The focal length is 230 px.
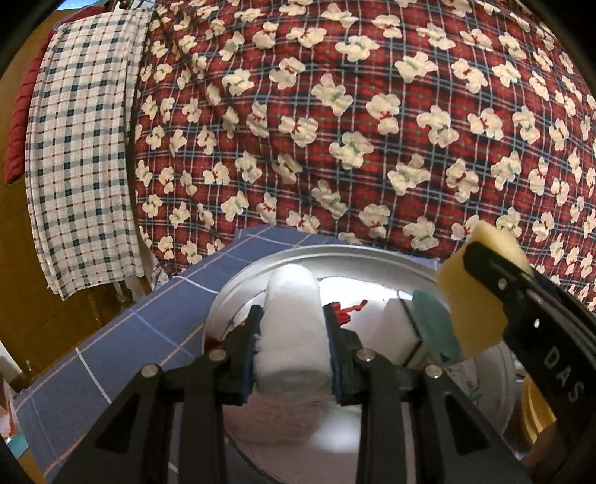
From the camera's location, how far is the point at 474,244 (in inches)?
3.82

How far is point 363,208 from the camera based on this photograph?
41.1cm

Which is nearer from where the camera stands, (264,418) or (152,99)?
(264,418)

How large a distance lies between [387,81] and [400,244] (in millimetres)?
311

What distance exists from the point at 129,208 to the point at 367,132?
27.20 inches

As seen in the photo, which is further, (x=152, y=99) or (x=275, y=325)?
(x=152, y=99)

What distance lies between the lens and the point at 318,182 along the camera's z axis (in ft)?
1.39

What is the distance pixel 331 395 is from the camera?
79mm

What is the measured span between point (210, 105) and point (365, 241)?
1.605 ft

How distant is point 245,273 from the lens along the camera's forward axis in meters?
0.21

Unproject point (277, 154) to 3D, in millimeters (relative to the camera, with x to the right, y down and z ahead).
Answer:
(-28, -202, 429)

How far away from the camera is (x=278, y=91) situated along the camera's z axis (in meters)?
0.36

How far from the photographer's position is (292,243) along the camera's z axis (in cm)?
43.6

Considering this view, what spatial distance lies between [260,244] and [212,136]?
32.0 centimetres

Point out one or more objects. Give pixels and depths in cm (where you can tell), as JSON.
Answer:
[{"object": "white soft roll", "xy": [292, 328], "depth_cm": 9.1}, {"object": "blue checked cloth", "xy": [112, 354], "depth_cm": 16.4}, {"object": "shiny metal bowl", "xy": [335, 257], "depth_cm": 28.8}, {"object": "checked towel", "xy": [82, 149]}]

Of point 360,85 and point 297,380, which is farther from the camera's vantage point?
point 360,85

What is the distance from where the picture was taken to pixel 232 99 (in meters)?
0.39

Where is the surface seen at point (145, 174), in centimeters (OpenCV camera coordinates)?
(-44.8, -24.7, 56.6)
